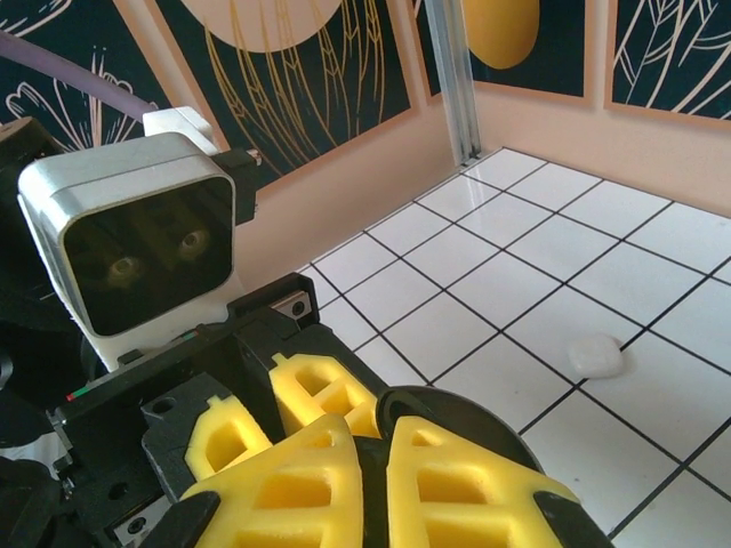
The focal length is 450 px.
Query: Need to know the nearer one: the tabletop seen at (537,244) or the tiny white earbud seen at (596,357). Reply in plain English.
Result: Pretty sure it's the tiny white earbud.
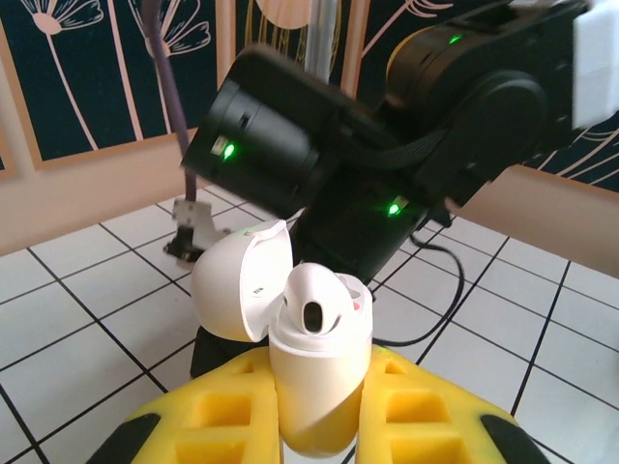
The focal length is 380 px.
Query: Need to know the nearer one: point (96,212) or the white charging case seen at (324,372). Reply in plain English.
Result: Pretty sure it's the white charging case seen at (324,372).
